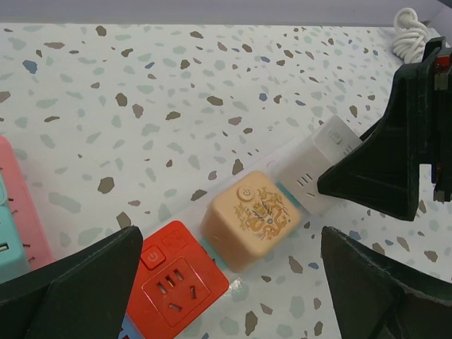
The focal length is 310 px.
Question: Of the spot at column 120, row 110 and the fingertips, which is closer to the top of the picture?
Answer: The spot at column 120, row 110 is nearer the top of the picture than the fingertips.

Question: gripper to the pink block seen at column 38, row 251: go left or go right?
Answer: The pink block seen at column 38, row 251? left.

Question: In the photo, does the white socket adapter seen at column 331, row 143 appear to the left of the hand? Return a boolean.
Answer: false

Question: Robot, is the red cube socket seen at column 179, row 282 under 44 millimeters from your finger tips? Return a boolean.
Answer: false

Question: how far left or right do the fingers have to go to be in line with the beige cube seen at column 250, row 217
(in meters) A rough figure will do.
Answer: Looks like 0.01 meters right.

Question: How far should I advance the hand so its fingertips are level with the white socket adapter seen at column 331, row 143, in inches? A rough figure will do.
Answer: Approx. 5 inches.

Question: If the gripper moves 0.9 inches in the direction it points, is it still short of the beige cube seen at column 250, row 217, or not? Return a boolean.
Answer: true

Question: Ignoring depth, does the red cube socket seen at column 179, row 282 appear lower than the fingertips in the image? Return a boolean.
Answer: True.

